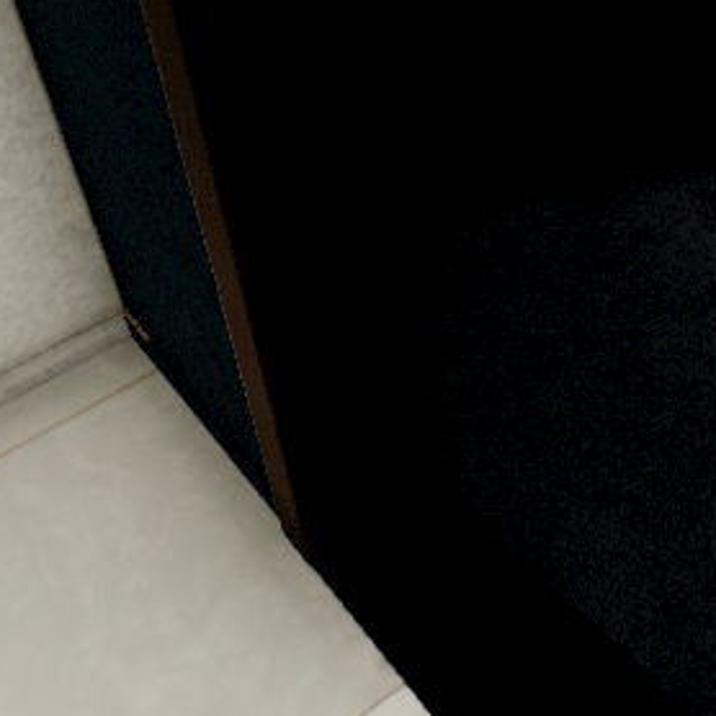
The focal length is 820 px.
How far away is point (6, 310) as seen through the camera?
149 cm

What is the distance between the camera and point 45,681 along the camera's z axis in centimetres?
118

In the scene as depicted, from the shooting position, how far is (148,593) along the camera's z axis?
126 centimetres

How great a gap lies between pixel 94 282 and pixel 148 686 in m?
0.76

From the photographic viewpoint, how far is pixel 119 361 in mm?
1634

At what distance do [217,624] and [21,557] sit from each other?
1.18 ft

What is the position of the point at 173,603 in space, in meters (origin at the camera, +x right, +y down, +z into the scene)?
(-0.28, 0.36, 1.25)

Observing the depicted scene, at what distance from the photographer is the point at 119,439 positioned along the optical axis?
4.88 ft

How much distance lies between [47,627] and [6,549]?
17 centimetres

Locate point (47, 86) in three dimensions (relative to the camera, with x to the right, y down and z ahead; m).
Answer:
(-0.53, -0.46, 1.29)

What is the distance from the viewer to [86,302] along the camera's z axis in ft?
5.23

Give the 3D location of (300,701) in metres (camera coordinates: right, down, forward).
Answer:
(-0.09, 0.44, 1.14)

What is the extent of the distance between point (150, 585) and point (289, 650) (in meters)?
0.24

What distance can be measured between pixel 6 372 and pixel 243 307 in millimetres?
847

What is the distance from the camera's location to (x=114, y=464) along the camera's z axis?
1445 mm

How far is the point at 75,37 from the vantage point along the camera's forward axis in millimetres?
1022

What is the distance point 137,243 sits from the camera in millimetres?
1298
